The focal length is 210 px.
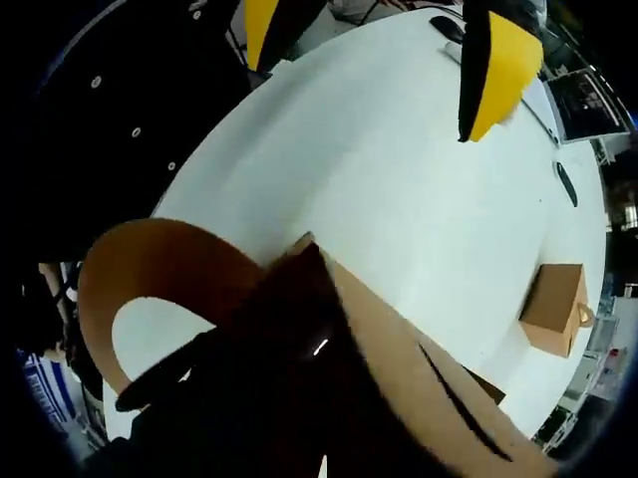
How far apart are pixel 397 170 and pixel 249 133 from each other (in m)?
0.14

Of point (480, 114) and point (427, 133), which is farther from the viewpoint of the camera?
point (427, 133)

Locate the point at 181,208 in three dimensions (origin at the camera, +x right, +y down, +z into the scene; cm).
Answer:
(-13.4, -3.0, 16.6)

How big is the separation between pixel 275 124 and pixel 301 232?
10.8cm

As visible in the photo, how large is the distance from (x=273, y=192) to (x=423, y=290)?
156mm

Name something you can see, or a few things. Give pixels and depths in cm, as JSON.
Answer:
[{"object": "bench", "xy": [379, 169], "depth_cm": 17.6}]

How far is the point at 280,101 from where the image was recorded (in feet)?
0.58

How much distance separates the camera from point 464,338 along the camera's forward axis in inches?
6.59

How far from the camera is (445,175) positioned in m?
0.18

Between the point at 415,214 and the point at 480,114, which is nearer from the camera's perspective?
the point at 480,114

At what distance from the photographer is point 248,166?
17.1 cm

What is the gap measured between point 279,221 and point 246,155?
0.232 feet

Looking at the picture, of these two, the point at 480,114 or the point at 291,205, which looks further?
the point at 291,205

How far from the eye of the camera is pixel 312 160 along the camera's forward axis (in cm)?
17.4

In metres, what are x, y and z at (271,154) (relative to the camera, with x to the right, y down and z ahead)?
(-0.046, -0.077, 0.173)

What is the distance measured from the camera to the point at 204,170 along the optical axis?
0.556 ft

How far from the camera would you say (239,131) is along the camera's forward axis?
17.4cm

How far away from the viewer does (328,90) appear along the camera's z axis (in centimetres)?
18.1
